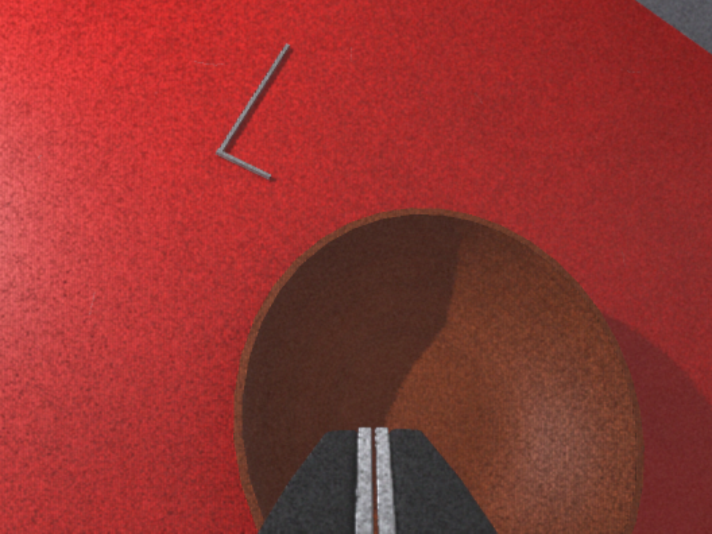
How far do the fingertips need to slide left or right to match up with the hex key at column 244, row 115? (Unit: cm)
left: 6.4 centimeters
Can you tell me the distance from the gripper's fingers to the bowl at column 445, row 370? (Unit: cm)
around 17.5 centimeters
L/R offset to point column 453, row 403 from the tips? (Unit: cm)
right: 3.8 centimeters
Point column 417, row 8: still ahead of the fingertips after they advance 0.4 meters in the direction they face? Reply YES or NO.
NO
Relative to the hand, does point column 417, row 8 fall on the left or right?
right
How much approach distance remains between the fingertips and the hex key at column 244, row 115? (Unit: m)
around 0.210 meters
